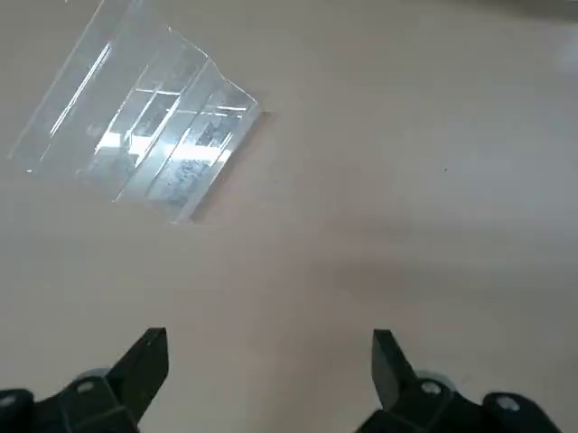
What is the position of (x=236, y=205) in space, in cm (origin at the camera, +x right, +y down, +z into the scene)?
(-9.7, -2.9, 62.9)

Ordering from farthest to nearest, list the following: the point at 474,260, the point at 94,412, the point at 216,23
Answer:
the point at 474,260 → the point at 216,23 → the point at 94,412

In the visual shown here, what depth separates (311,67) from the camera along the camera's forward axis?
1.980ft

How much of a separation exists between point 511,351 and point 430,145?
41.6cm

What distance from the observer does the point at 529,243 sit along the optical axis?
63.2 centimetres

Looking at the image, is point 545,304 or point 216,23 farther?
point 545,304

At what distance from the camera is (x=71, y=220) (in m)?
0.634

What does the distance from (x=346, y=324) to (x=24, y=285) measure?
603 mm

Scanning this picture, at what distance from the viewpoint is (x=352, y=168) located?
62.2cm

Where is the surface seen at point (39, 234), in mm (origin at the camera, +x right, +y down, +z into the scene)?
(-461, 23, 637)

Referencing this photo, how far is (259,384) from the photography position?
0.664 metres

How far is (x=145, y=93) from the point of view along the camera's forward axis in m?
0.495

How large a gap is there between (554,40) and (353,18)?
347 mm

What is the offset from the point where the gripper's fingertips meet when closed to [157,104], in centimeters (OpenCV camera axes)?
(-19.1, -22.7, 36.7)

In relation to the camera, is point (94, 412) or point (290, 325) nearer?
point (94, 412)

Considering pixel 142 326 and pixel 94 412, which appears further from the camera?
pixel 142 326

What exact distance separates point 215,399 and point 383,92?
2.119ft

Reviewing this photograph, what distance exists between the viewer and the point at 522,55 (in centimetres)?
59.9

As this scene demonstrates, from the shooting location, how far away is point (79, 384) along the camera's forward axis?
97 mm

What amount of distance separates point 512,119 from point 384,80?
0.237 meters

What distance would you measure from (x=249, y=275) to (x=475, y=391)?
18.98 inches

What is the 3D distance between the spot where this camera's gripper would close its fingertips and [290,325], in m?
0.516

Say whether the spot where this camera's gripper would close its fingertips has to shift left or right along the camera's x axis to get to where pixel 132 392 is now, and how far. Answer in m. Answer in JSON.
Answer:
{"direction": "left", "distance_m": 0.043}

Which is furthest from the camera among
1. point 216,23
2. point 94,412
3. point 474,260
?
point 474,260

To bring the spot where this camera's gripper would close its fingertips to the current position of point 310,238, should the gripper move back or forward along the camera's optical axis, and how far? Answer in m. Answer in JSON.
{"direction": "forward", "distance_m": 0.479}

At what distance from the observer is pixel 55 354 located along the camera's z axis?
660mm

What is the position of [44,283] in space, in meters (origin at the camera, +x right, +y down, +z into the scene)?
(-0.458, 0.116, 0.646)
